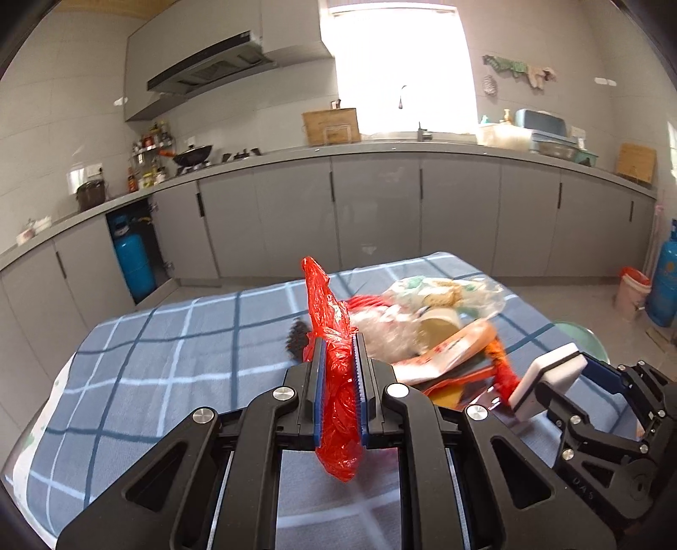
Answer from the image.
I'd like to know which is nearer the camera: the surface at (x=198, y=317) or the surface at (x=408, y=331).
[A] the surface at (x=408, y=331)
[B] the surface at (x=198, y=317)

[A] the surface at (x=408, y=331)

Find out if the surface at (x=491, y=120) is farther than 80 inches from the camera
[A] Yes
[B] No

[B] No

Which of the surface at (x=326, y=166) and the surface at (x=350, y=441) is at the front, depth-wise?
[A] the surface at (x=350, y=441)
[B] the surface at (x=326, y=166)

[A] the surface at (x=350, y=441)

Range to the surface at (x=534, y=230)?
[A] 28.1 inches
[B] 43.5 inches
[C] 18.2 inches

[B] 43.5 inches

If I'm looking through this camera, how far away is the surface at (x=341, y=350)?
[A] 2.3 inches
[B] 1.1 inches
[C] 4.9 inches
[D] 0.5 inches

[C] 4.9 inches

Find the real distance, not the image one, between the surface at (x=534, y=230) and the surface at (x=408, y=331).
[A] 73.6 inches
[B] 103.9 inches
[C] 52.1 inches

[C] 52.1 inches

